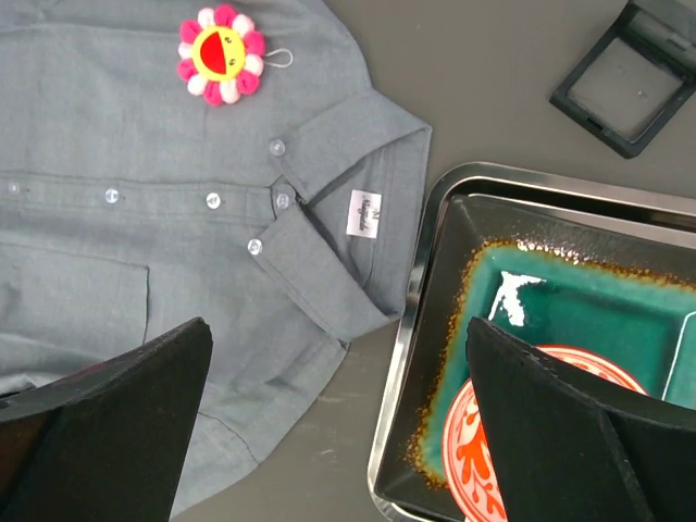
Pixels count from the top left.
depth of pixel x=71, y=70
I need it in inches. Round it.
around 14 inches
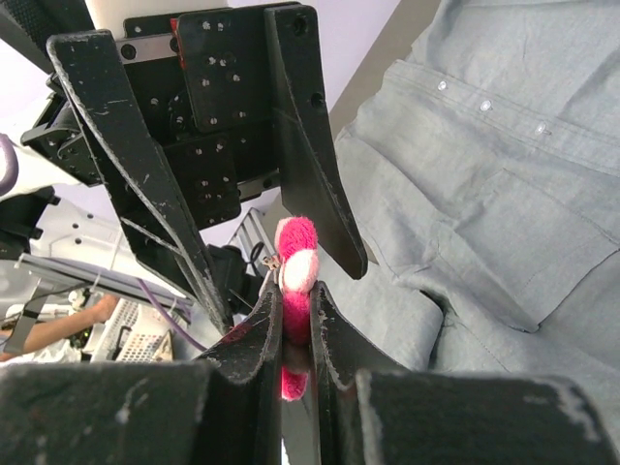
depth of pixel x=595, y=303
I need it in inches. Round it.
around 10 inches
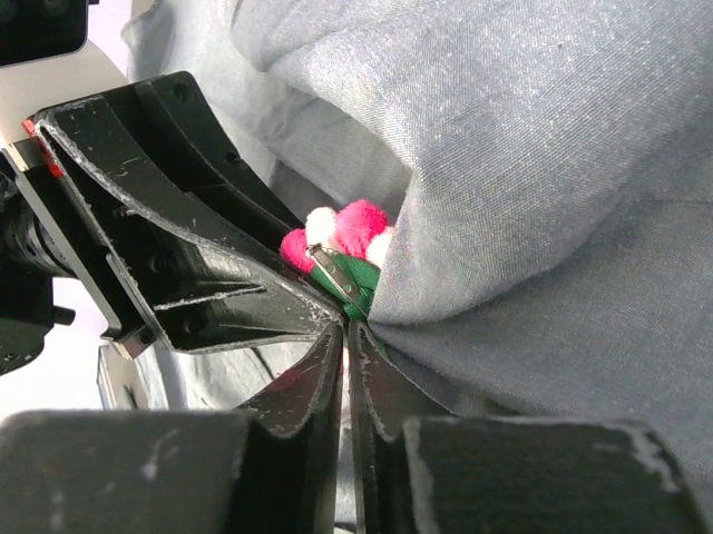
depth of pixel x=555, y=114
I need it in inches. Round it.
around 3 inches
